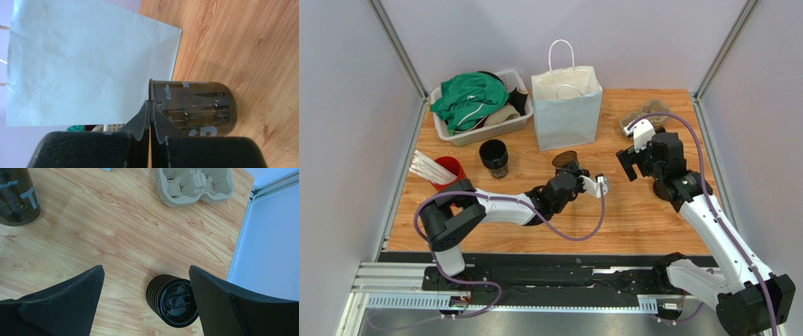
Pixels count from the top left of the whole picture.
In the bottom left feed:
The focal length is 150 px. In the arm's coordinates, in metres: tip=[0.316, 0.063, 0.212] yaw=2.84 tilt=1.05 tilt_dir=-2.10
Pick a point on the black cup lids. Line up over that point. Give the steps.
Black cup lids: pixel (174, 300)
Where the gripper would land: (114, 269)
Gap right in the image ≈ 0.106 m
Gap up in the image ≈ -0.060 m
Image right, in the arm's axes = (cos(yaw), sin(yaw)) = (cos(2.84), sin(2.84)) = (-0.955, 0.297)
Image up, in the arm's axes = (-sin(yaw), cos(yaw)) = (-0.297, -0.955)
Move = gap right × image right + gap up × image up = 0.106 × (-0.955, 0.297) + (-0.060) × (-0.297, -0.955) = (-0.083, 0.089) m
New position = tip + move = (0.316, 0.063) + (-0.083, 0.089) = (0.233, 0.152) m
Length of the move = √((-0.083)² + 0.089²) = 0.122 m
Already lined up (within 0.02 m)? 0.122 ≥ 0.02, so no
